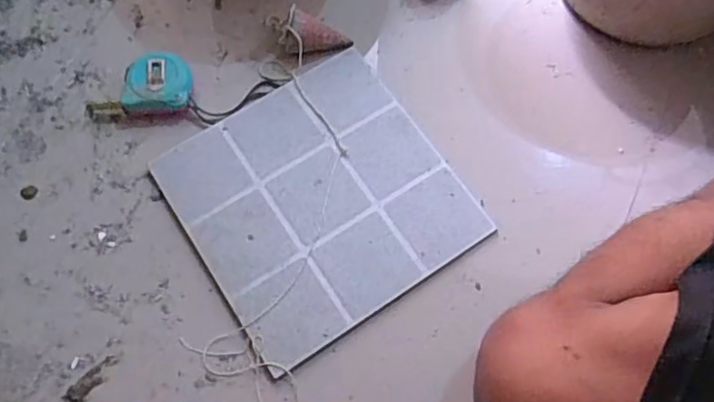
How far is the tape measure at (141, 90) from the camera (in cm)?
63.7
